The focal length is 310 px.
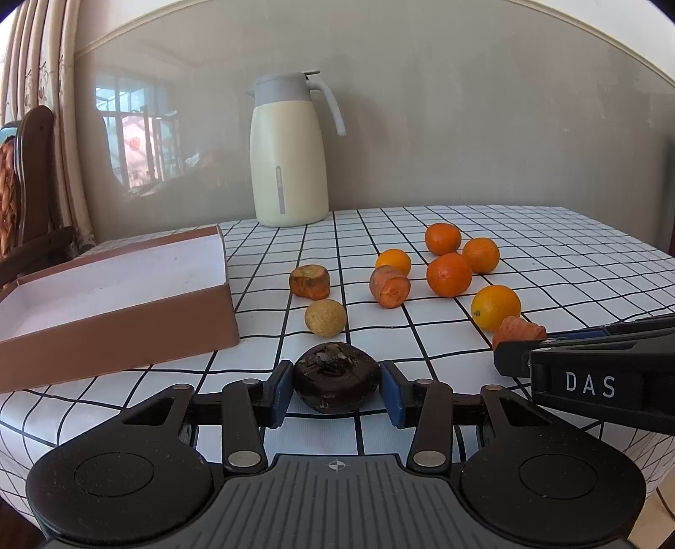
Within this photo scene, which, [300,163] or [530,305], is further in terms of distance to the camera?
[300,163]

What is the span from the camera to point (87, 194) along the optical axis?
596 millimetres

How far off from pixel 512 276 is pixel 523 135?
20.25 inches

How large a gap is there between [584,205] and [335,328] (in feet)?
2.72

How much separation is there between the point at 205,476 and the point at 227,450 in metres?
0.01

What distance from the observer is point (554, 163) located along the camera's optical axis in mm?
595

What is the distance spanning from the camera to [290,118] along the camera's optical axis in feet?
1.48

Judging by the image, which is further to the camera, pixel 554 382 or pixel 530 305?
pixel 530 305

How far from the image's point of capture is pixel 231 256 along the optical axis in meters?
0.40

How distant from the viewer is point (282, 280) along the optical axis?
31.7 cm

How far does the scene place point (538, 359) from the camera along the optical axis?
0.09 metres

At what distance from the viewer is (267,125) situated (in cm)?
45.4

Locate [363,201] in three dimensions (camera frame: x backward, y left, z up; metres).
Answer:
(-0.638, -0.055, 0.188)

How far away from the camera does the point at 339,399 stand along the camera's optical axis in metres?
0.14

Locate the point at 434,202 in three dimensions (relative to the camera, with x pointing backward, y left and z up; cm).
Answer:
(-64.1, -20.9, 19.2)

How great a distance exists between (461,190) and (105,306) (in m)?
0.68

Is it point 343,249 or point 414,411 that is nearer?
point 414,411
